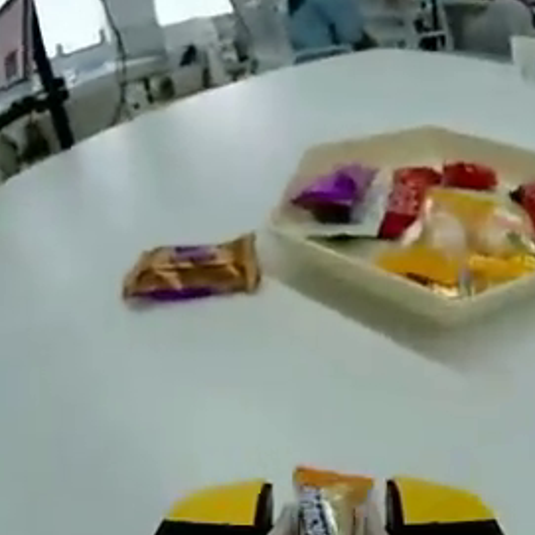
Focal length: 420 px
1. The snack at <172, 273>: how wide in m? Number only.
0.030
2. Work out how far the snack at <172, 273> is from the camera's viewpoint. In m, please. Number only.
0.225
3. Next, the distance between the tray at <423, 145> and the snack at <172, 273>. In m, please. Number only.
0.222
